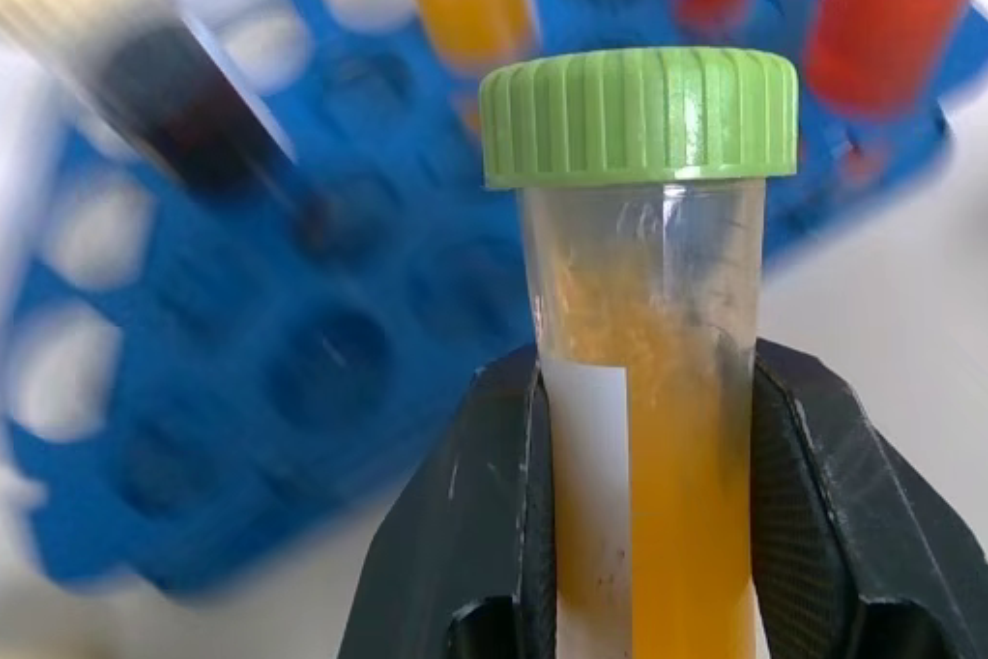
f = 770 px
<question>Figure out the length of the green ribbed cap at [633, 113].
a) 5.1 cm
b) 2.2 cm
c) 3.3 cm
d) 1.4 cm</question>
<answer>c</answer>
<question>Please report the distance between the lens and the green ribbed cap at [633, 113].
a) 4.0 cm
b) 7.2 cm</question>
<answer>b</answer>
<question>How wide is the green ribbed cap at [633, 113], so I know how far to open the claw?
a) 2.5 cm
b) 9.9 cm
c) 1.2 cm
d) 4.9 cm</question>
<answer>c</answer>
